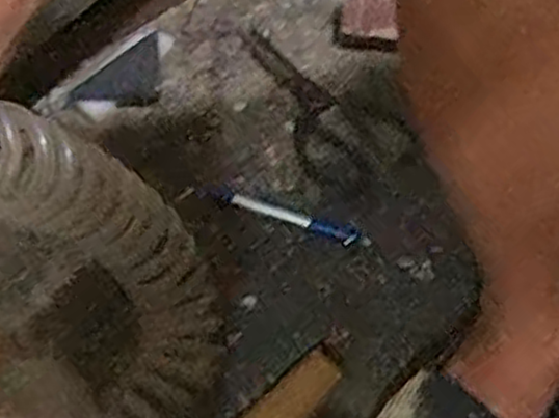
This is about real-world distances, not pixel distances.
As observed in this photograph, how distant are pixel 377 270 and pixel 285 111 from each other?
0.608ft

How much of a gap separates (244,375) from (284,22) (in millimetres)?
385

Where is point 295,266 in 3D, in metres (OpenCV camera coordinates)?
(0.013, 0.045, 0.624)

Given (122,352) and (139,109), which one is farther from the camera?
(139,109)

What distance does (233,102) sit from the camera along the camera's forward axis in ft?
2.386

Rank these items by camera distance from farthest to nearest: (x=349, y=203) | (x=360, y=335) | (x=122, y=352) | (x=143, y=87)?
(x=143, y=87) → (x=349, y=203) → (x=360, y=335) → (x=122, y=352)

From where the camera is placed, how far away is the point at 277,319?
0.598 metres

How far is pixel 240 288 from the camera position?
1.996ft

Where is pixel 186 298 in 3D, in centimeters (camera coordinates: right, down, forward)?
(-6.2, 6.0, 53.4)

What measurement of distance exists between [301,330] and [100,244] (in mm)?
185

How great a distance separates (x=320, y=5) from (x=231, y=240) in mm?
307

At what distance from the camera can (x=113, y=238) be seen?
0.486 m

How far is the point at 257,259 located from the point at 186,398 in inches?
5.09

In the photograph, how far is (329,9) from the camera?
80.8 cm

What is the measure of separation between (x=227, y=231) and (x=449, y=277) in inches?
7.16

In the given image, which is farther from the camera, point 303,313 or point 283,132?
point 283,132

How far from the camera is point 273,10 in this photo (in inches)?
31.67

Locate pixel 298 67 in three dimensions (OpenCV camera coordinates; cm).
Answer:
(1.9, -13.7, 75.7)

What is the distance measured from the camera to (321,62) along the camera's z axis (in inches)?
30.00

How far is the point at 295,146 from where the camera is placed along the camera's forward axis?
0.694 m

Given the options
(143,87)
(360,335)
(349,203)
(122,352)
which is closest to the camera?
(122,352)

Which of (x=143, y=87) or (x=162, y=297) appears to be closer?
(x=162, y=297)

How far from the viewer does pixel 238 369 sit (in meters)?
0.573
